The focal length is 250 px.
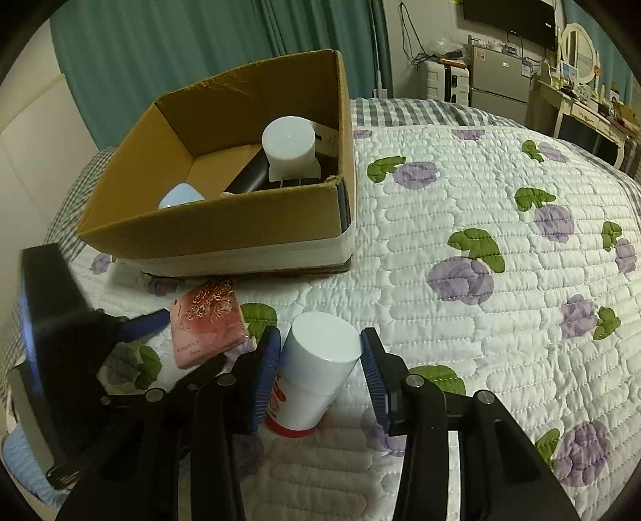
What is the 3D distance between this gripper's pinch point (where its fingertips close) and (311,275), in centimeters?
7.3

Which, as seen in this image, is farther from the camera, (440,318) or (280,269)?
(280,269)

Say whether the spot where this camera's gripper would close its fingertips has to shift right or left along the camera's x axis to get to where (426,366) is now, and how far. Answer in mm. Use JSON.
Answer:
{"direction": "right", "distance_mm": 64}

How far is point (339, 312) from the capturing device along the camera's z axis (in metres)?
0.172

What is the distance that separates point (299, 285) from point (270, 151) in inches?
4.05

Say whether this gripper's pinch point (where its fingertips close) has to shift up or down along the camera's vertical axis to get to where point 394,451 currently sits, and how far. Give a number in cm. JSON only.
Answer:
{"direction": "down", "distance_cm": 6.5}

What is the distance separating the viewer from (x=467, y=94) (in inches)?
38.21

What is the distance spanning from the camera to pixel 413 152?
227 millimetres

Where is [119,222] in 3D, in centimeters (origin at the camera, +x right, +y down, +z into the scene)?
(-12.5, -2.9, 11.3)

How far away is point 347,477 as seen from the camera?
0.098 meters

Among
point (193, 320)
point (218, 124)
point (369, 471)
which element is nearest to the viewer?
point (369, 471)

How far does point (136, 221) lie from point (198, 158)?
214 mm

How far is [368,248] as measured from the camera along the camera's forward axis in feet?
0.636

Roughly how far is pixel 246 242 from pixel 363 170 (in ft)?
0.496

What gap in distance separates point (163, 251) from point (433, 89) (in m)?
1.552

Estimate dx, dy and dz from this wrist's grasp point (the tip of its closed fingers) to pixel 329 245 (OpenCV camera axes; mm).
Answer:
(4, -50, 15)

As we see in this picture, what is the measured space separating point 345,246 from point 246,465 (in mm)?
152

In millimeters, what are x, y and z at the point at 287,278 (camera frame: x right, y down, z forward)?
(-27, 8, 197)

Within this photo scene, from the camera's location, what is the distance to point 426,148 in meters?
0.225

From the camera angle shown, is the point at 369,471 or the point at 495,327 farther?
the point at 495,327

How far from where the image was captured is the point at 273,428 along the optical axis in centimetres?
12.3

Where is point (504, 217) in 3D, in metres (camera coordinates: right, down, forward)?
(0.152, -0.043, 0.160)

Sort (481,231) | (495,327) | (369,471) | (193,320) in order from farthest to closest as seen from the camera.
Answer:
(193,320) > (481,231) > (495,327) > (369,471)

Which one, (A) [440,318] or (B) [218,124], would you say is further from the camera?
(B) [218,124]

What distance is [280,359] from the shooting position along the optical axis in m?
0.105

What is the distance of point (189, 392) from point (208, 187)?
0.245m

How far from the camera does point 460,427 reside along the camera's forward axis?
5.8cm
